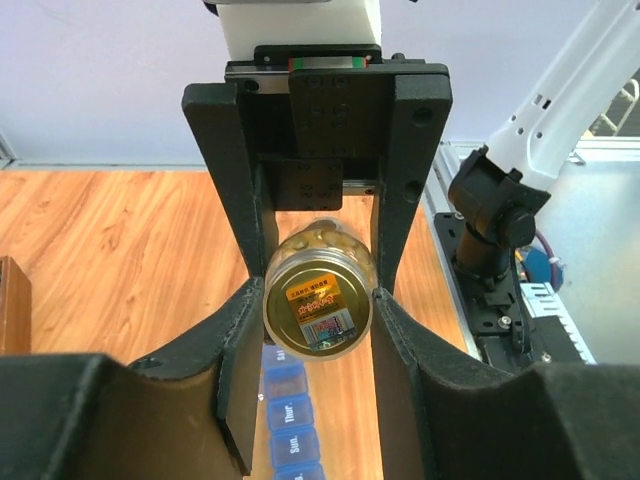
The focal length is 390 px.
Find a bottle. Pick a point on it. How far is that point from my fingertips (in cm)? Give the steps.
Where the fingertips would meet: pixel (324, 292), depth ≈ 14.9 cm
Bottle: pixel (321, 280), depth ≈ 13.8 cm
Ahead = object depth - fingertip depth = 13.8 - 14.9 = -1.1 cm
Right of the fingertips ≈ -0.1 cm
Down from the fingertips ≈ -0.6 cm
Total distance = √(ahead² + right² + down²) = √((-1.1)² + (-0.1)² + (-0.6)²) = 1.3 cm
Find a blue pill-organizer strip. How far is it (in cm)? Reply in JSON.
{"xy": [294, 442], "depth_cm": 31.5}
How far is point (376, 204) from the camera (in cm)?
18.4
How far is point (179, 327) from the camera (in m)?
0.419
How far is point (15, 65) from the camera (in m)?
0.602
